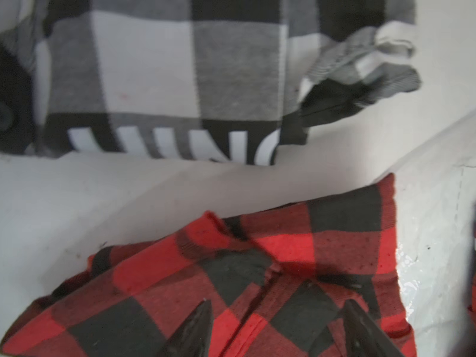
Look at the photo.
[request] Which side of the black-and-white plaid shirt at (163, 62) would you tap to send it away from the middle of the picture, left or right?
[reply] Right.
[request] Which side edge of the frame is the crumpled red-and-black plaid shirt at (150, 294) farthest from: right or left?
[reply] Right.
